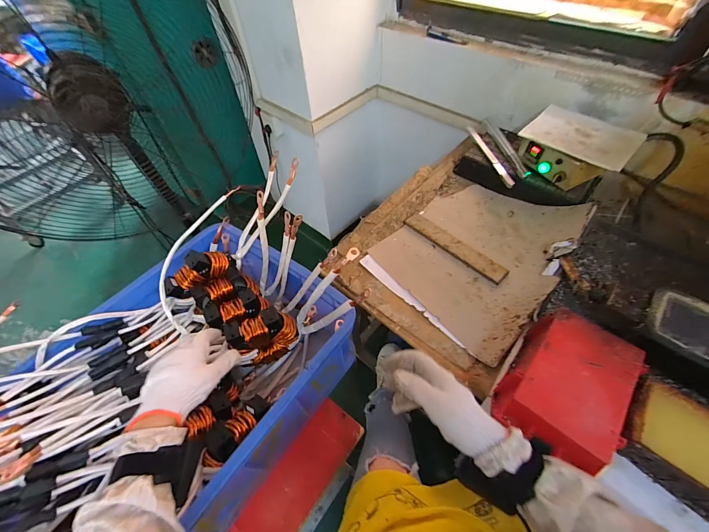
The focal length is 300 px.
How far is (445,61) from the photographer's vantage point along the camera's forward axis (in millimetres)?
1072

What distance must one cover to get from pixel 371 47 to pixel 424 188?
0.694 m

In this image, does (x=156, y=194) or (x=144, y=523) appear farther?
(x=156, y=194)

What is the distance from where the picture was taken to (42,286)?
1.916 m

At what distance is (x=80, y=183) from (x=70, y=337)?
2.266 m

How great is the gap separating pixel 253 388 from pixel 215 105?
146.9 centimetres

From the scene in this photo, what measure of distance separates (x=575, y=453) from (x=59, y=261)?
9.093ft

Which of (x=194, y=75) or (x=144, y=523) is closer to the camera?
(x=144, y=523)

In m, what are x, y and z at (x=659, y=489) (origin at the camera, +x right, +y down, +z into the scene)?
(0.485, 0.355, 0.476)

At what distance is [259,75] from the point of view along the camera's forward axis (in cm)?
117.6

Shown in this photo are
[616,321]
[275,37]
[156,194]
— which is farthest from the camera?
[156,194]

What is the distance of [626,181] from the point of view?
895 millimetres

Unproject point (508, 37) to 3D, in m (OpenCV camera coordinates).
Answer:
(0.495, -0.733, 0.959)

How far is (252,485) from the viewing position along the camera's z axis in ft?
1.800

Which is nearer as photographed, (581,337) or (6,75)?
(581,337)

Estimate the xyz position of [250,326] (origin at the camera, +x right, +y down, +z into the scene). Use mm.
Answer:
(-198, 115, 571)

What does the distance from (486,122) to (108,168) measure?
1.286 meters

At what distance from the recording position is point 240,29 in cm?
109.3

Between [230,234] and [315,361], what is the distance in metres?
0.385

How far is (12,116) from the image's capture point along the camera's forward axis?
5.812 feet

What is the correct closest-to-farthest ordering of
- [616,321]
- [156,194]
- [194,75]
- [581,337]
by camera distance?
[581,337], [616,321], [156,194], [194,75]

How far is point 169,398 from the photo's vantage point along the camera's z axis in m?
0.361

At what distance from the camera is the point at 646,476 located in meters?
0.484
